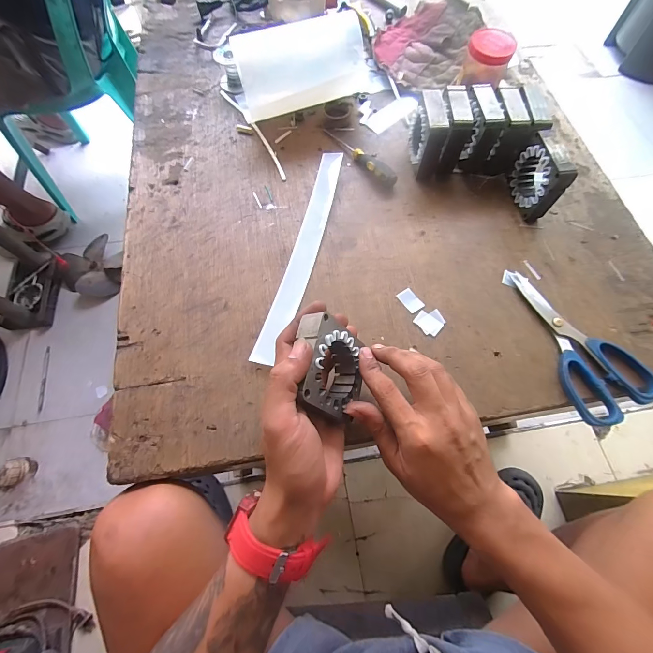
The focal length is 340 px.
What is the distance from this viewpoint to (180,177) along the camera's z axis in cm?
45.4

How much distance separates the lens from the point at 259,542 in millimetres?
239

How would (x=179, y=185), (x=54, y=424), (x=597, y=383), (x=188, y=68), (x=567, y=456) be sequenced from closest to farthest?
(x=597, y=383) < (x=179, y=185) < (x=188, y=68) < (x=567, y=456) < (x=54, y=424)

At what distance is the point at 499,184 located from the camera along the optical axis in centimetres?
45.0

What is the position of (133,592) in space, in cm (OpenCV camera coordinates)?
(-15.8, 21.8, 27.5)

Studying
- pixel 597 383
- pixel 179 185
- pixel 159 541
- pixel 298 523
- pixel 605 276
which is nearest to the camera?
pixel 298 523

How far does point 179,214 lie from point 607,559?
0.605 metres

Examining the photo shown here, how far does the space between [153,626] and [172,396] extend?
18.8cm

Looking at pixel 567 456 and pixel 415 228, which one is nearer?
pixel 415 228

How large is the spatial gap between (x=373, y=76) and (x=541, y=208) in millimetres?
344

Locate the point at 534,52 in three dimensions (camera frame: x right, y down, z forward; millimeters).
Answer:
(1119, -1475, 1807)

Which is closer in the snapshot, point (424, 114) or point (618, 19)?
point (424, 114)

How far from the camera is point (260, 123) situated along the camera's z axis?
49.3cm

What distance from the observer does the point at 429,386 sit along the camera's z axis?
261mm

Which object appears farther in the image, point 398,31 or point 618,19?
point 618,19

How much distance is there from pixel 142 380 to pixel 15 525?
0.741 m

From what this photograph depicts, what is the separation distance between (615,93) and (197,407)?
7.424 feet

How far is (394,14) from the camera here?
23.78 inches

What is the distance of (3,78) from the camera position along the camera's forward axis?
786 mm

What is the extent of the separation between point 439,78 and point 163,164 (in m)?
0.439

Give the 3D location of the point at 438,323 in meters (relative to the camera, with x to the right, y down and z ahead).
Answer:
(0.125, -0.003, 0.372)

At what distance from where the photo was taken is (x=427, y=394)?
0.259 m

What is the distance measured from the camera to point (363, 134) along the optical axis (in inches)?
19.42
